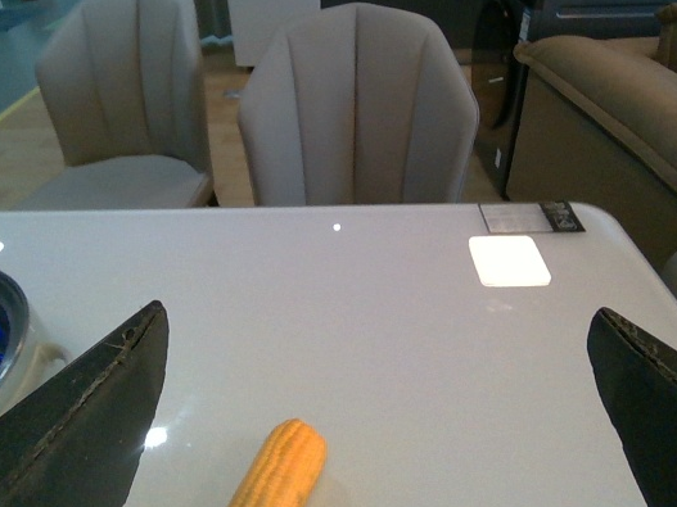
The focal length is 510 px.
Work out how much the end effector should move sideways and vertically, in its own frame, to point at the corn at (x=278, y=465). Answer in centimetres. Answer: 5.1 to the left, 28.0 down
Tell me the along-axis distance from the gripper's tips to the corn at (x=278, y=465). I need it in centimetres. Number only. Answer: 15.2
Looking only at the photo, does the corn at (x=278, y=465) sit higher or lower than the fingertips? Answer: lower
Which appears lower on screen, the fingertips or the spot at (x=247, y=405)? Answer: the spot at (x=247, y=405)
